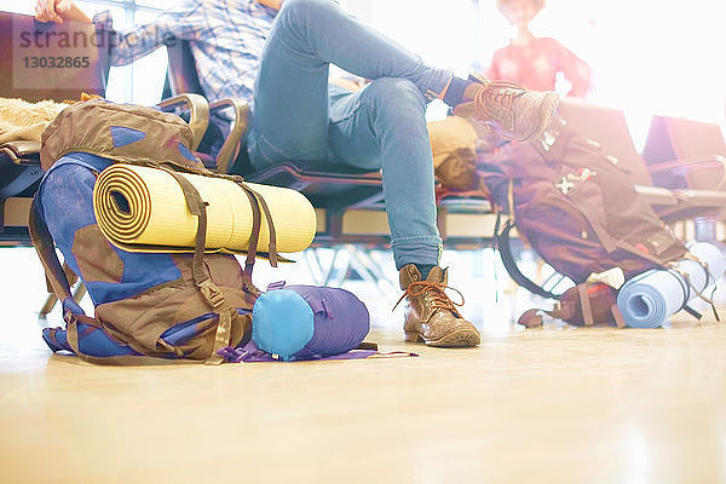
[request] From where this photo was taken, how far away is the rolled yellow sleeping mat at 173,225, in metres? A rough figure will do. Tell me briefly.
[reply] About 2.6 m from the camera.
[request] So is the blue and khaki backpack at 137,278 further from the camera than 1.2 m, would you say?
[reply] Yes
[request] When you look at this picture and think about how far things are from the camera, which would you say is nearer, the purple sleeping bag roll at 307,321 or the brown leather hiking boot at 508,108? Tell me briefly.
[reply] Should be the purple sleeping bag roll.
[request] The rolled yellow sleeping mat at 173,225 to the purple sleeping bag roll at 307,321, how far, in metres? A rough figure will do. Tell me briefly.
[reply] Best guess: 0.4 m.
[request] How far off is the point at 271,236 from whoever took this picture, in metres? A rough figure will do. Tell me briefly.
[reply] About 2.8 m.
